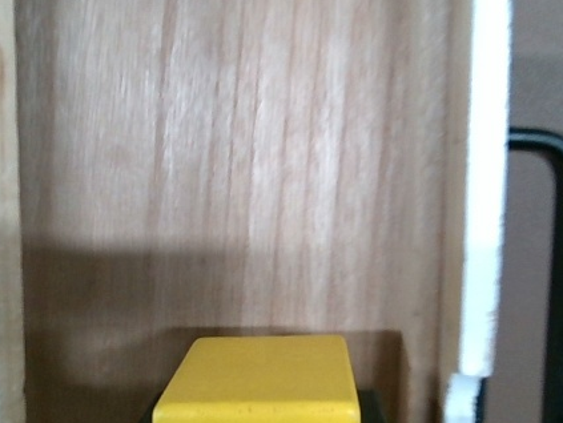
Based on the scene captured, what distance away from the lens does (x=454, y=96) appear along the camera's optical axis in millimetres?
140

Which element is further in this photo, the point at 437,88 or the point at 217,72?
the point at 217,72

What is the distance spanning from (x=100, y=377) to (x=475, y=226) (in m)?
0.165

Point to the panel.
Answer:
(485, 146)

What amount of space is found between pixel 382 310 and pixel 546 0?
0.717 ft

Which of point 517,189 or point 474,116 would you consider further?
point 517,189

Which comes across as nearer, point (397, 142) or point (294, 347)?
point (294, 347)

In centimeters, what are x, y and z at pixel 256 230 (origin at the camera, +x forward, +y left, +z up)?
(20.2, 1.0, -0.8)

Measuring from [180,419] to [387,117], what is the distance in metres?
0.127

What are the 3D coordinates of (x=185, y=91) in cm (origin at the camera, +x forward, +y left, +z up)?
(20.3, 3.7, 4.7)

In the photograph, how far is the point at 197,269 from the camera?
0.674ft

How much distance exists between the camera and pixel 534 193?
297 millimetres

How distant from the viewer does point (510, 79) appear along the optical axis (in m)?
0.298

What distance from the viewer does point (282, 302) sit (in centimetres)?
20.1

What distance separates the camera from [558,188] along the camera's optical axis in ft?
0.507

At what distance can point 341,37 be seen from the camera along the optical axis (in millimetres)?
193

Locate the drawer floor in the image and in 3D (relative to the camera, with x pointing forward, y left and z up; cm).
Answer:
(217,173), at (20.2, 2.5, 1.5)

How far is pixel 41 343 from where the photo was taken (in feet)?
0.710

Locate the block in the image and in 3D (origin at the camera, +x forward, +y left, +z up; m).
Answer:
(256, 419), at (0.121, 0.006, -0.050)

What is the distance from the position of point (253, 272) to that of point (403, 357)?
0.215ft
